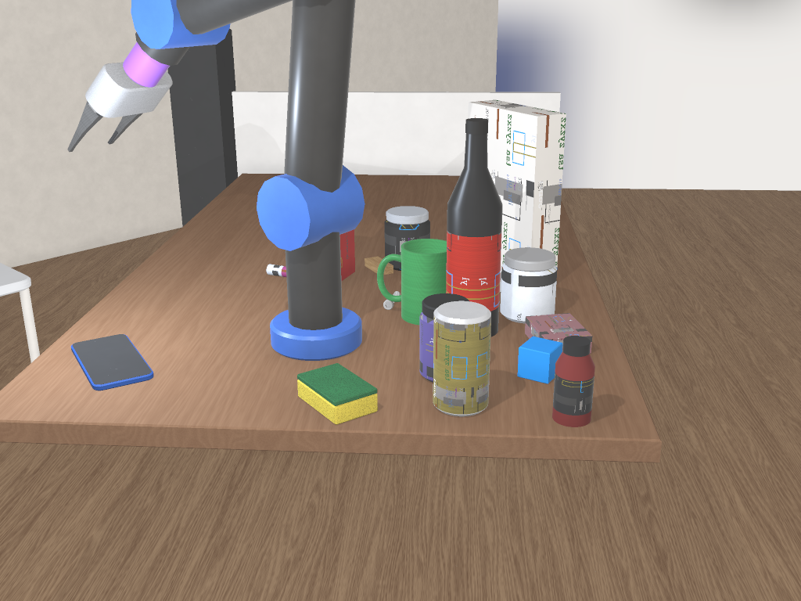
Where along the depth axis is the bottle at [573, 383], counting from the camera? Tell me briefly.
Roughly 98cm from the viewpoint.
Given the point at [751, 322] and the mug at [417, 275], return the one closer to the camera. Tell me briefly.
the mug at [417, 275]
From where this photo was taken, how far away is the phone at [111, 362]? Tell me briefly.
Approximately 115cm.
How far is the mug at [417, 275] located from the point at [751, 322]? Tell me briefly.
Best guess: 258cm.
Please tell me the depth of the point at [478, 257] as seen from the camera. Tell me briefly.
Roughly 119cm.
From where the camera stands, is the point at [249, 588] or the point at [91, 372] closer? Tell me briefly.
The point at [91, 372], it seems.
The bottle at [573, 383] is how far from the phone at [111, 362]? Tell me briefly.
60cm or so.
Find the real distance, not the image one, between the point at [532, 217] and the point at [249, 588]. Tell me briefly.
Around 112cm, point to point.
